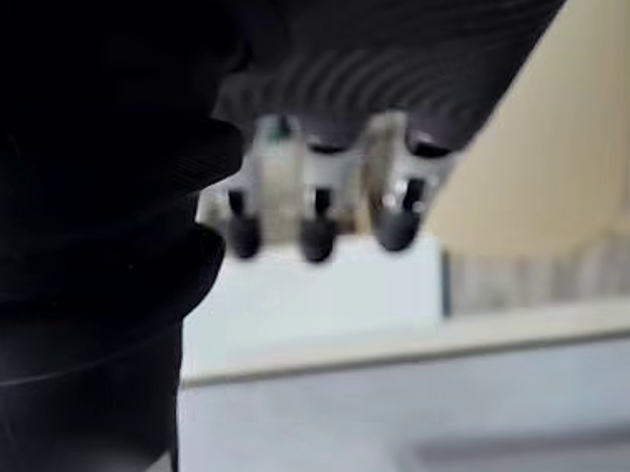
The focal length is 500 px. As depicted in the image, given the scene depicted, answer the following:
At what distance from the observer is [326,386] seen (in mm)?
583

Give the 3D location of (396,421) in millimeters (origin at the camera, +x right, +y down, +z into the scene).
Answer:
(98, 223, 580)

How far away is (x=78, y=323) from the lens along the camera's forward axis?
51mm

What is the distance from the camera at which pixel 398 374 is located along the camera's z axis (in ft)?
1.881

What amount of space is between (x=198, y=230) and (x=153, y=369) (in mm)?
18

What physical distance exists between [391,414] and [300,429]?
11.4 centimetres

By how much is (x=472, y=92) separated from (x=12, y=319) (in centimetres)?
7.1

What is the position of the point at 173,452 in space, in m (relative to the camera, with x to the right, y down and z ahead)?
(-0.021, 0.032, 0.071)

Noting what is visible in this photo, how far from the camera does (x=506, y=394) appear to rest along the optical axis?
0.563 metres

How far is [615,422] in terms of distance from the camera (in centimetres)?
55.4

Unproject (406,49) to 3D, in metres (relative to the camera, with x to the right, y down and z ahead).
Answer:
(0.012, -0.024, 0.069)

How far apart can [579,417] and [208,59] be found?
638mm

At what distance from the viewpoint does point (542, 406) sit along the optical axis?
0.561 metres

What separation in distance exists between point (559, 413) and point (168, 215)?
62.2 centimetres

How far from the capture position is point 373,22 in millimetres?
65

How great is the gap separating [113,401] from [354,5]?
0.054 metres

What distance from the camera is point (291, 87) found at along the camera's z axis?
0.257 ft

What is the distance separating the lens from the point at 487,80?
81mm
